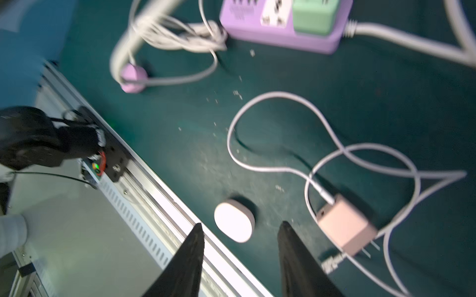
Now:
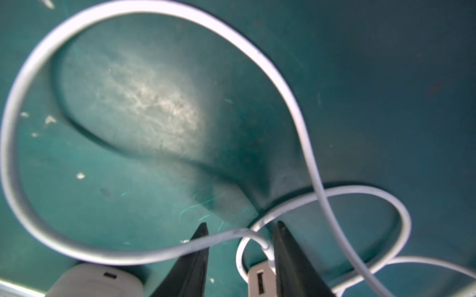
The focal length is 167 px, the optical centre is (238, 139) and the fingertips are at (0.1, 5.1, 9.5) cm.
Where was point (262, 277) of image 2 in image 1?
[323, 213]
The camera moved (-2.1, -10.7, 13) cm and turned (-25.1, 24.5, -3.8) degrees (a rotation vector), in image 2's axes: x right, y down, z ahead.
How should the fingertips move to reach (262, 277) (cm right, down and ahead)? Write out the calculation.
In image 1: (323, 213)
Lens distortion: small
With the camera's turn undone = (323, 213) rotated by (25.1, -24.5, 3.8) degrees = (239, 134)
Disparity in y = 134 - 277 = -143 px
Pixels from centre = 134 - 139 = -5 px
Depth = (focal length × move down - pixels from centre × move ahead) / disparity = (167 × (-10.7) - (-5) × 13) / (-143) = (-1786.9 - (-65)) / (-143) = -1721.9 / (-143) = 12.0 cm
Right of the camera ≈ 1.7 cm
Down from the camera ≈ 9.3 cm
Offset = (right, down, depth) - fingertips = (1.7, 9.3, 12.0) - (0.1, 5.1, 9.5) = (1.6, 4.2, 2.5) cm
Between the fingers? no
